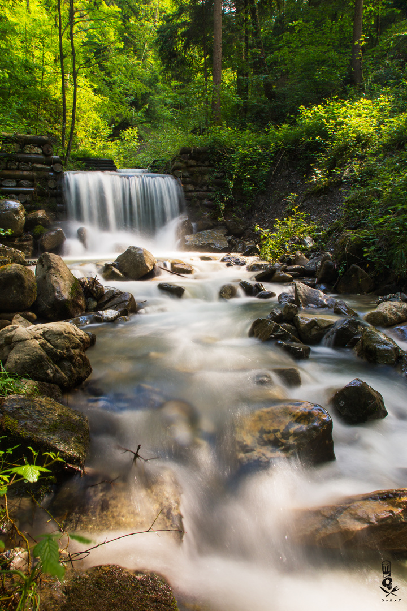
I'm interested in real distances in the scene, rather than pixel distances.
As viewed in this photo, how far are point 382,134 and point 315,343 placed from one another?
7.12m

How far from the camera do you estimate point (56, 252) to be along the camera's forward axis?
8062 millimetres

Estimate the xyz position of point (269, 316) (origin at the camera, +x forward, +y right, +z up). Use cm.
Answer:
(455, 96, -16)

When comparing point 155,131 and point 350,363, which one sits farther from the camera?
point 155,131

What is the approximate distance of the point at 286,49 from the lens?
1402 centimetres

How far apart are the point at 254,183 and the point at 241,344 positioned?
28.0ft

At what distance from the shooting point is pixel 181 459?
246 centimetres

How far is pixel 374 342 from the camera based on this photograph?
3658 mm

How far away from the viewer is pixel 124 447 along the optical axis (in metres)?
2.54

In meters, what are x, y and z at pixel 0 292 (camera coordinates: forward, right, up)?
(4.17, -2.68, 0.18)

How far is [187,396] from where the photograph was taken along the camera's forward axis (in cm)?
319

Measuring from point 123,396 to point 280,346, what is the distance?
6.54 ft

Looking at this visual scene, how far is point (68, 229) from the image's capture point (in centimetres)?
913

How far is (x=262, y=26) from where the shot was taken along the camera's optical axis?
50.7ft

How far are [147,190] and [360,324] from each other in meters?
8.75

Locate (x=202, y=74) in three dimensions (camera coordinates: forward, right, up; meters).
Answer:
(16.73, -0.04, 12.24)

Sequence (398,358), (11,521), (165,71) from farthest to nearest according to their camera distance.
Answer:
1. (165,71)
2. (398,358)
3. (11,521)

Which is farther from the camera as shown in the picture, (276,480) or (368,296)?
(368,296)

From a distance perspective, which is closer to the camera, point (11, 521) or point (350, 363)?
point (11, 521)

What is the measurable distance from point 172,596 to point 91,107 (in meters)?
16.7

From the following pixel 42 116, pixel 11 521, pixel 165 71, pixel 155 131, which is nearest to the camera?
pixel 11 521

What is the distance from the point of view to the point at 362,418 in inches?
110

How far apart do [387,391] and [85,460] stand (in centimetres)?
290
